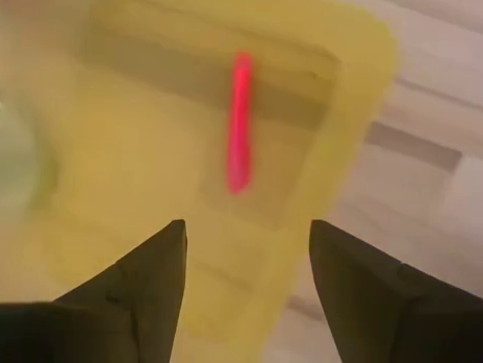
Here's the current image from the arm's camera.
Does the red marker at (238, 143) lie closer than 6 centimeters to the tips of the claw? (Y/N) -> N
